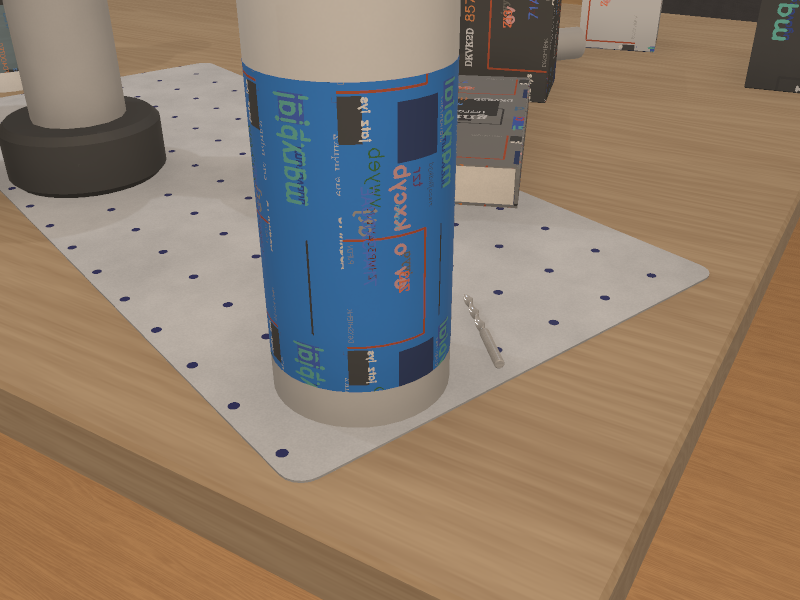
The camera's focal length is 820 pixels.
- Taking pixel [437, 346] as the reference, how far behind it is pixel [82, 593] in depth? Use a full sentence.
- The front-to-back separation from pixel [437, 346] back to pixel [82, 593] is 984 millimetres.
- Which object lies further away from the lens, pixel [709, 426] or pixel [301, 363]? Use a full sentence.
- Of pixel [709, 426] and pixel [301, 363], the more distant from the viewpoint is pixel [709, 426].
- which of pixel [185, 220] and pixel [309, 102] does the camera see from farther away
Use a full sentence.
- Ranking pixel [185, 220] and pixel [309, 102] by depth, the farther comes out as pixel [185, 220].
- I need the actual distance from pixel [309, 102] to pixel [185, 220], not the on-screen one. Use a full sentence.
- The distance of pixel [309, 102] from pixel [185, 220] is about 223 millimetres.
